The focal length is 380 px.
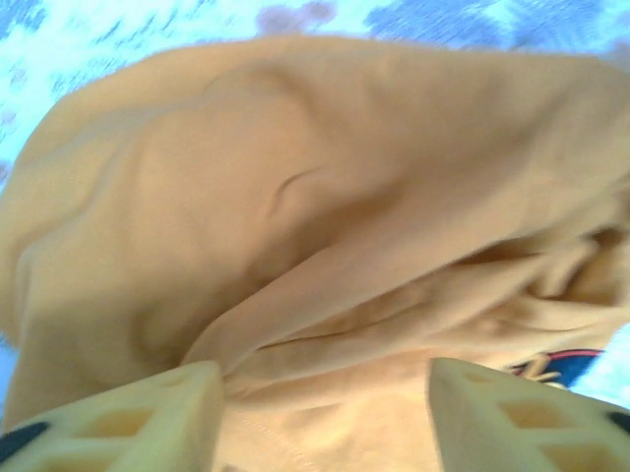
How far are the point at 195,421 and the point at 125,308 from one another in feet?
0.37

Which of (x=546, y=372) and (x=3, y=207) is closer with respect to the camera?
(x=3, y=207)

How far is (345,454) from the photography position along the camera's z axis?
0.21m

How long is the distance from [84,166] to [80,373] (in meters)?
0.10

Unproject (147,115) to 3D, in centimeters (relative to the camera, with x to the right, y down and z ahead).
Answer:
(-8.6, -6.1, 19.2)

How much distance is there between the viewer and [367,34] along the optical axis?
0.34 metres

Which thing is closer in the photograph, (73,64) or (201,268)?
(201,268)

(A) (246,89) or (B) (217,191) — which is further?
(A) (246,89)

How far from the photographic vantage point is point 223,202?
0.621ft

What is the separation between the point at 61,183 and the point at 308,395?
0.529ft

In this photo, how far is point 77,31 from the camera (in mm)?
285

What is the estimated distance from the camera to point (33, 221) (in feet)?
0.61

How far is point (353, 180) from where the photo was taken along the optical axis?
21.4 cm

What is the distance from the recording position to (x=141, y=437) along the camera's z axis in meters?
0.06

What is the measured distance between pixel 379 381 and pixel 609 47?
1.452ft

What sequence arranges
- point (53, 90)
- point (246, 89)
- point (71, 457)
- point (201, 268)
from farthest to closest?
point (53, 90), point (246, 89), point (201, 268), point (71, 457)

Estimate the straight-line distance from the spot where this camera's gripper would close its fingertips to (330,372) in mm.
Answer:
104

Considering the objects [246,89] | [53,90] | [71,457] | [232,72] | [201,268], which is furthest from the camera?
[53,90]

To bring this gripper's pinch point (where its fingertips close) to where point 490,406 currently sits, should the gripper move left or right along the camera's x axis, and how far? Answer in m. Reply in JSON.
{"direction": "right", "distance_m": 0.029}

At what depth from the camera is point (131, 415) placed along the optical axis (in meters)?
0.07

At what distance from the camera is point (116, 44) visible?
0.945 feet

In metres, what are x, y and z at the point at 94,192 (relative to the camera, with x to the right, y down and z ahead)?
(-0.104, -0.021, 0.177)

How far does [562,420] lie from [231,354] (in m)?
0.13

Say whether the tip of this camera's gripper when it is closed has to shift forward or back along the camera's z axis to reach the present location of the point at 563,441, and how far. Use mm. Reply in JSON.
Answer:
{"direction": "back", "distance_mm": 35}

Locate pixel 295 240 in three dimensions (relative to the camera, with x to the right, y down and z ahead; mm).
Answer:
(-12, 2, 199)

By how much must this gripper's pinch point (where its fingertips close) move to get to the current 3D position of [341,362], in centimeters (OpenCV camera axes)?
(0.9, 2.6, 9.0)

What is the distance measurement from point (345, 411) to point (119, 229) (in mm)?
150
